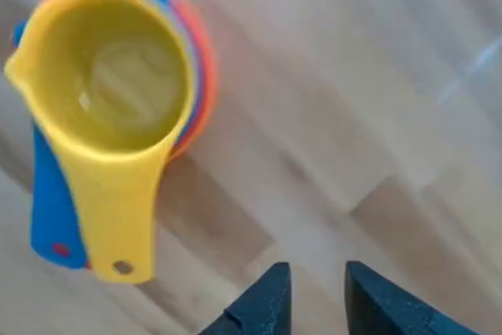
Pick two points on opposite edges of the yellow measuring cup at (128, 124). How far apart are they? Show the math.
Physical span ≈ 6.7 cm
Edge pixels: (57, 156), (196, 94)
Span in the image = √((196 − 57)² + (156 − 94)²) = 152 px
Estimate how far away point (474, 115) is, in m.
0.24
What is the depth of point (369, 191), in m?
0.25
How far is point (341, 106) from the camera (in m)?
0.24
